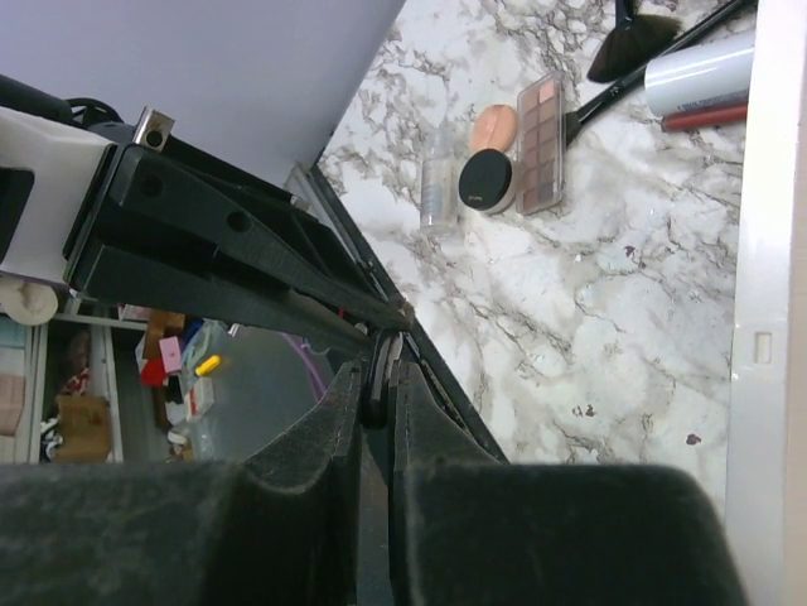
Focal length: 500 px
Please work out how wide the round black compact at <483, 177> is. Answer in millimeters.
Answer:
61 millimeters
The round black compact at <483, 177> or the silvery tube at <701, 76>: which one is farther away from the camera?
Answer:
the round black compact
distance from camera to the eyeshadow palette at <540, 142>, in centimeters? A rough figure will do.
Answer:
47 centimeters
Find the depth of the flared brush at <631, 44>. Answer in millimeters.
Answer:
418 millimeters
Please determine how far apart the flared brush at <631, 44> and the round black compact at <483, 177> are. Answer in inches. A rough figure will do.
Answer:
7 inches
